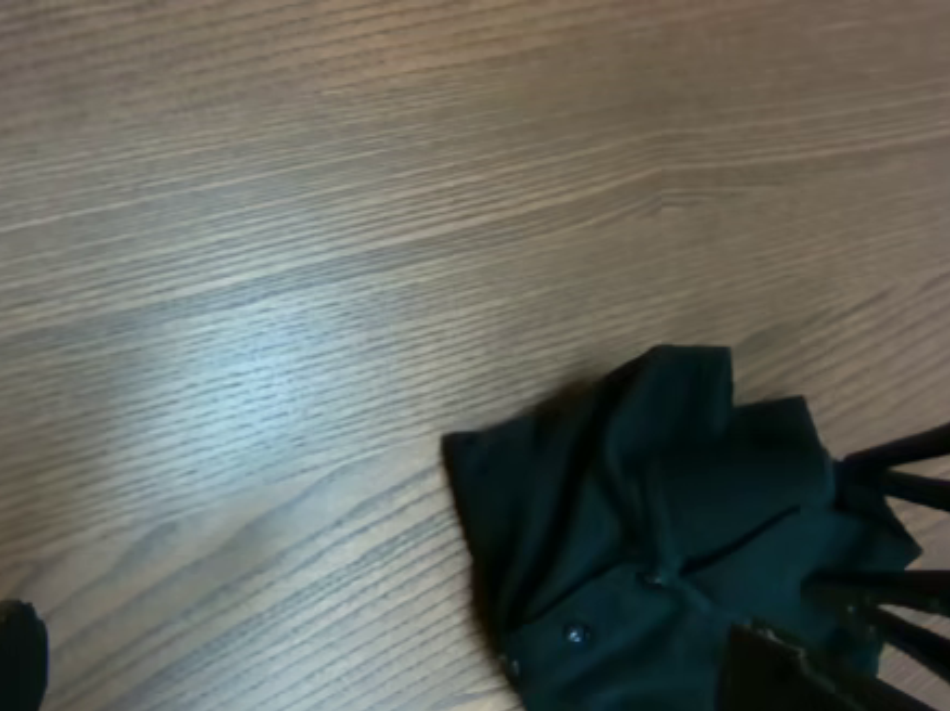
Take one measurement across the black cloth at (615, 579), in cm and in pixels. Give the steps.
Physical size ≈ 16.1 cm
Opposite edges: (501, 651), (823, 450)
Size in pixels = √((823 - 501)² + (651 - 450)²) = 380 px
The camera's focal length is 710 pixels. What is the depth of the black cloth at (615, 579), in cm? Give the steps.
Distance from the camera = focal length × physical size / size in pixels = 710 × 16.1 / 380 = 30.1 cm
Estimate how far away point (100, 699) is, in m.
0.28
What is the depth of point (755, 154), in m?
0.42
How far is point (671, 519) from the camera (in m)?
0.29
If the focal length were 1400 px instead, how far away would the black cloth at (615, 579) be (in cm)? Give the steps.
Distance from the camera = focal length × physical size / size in pixels = 1400 × 16.1 / 380 = 59.3 cm
